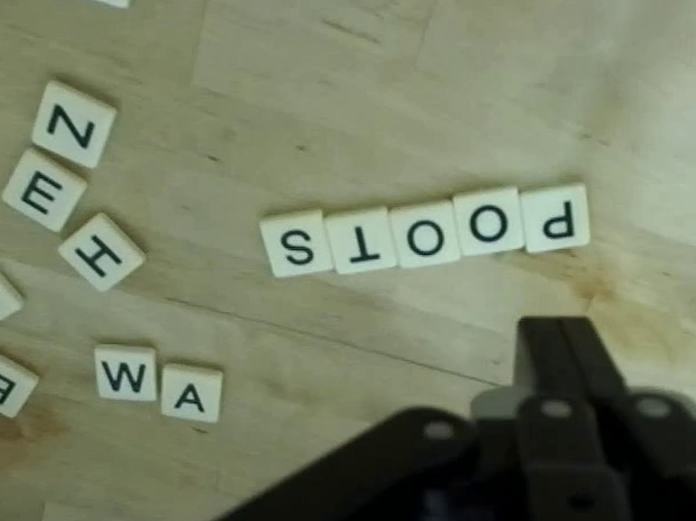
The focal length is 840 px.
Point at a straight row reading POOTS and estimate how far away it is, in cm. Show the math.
Position in the image: (425, 235)
Edge pixels: (266, 249), (588, 213)
Size in pixels = √((588 - 266)² + (249 - 213)²) = 324 px
Actual size ≈ 9.3 cm
Depth = focal length × actual size / size in pixels = 840 × 9.3 / 324 = 24.1 cm
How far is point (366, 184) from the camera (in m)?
0.24
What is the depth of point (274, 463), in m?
0.29
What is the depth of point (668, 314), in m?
0.26
